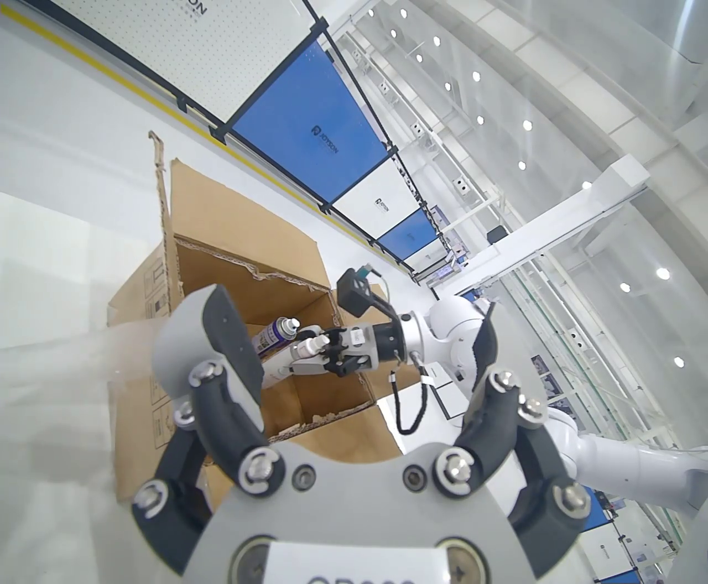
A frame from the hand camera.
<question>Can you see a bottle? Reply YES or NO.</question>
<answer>YES</answer>
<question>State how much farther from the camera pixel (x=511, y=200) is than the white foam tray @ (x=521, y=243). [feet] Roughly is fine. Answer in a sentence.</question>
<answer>I don't see any white foam tray in this image.</answer>
